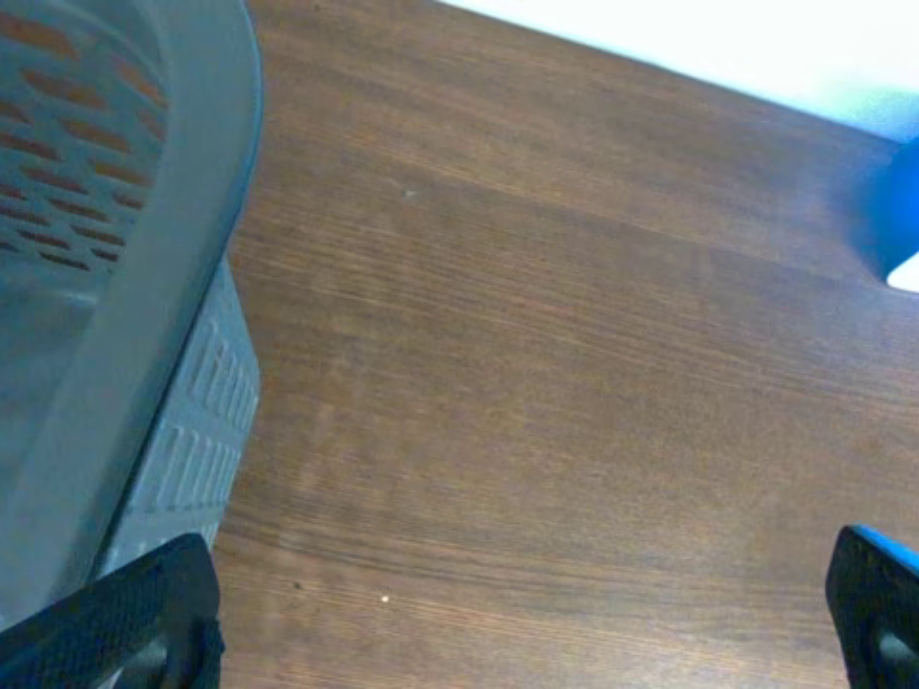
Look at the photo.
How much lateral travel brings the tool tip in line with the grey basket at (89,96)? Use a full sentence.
Centering the tool tip on the grey basket at (89,96) calls for a sideways translation of 0.145 m to the left.

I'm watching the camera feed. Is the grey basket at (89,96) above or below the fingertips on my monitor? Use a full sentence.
In the photo, the grey basket at (89,96) is above the fingertips.

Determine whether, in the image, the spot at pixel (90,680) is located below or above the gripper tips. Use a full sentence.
In the image, the spot at pixel (90,680) is below the gripper tips.

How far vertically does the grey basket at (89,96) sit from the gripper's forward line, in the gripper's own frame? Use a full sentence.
The up/down offset of the grey basket at (89,96) from the tool axis, in the end effector's frame, is 0.057 m up.

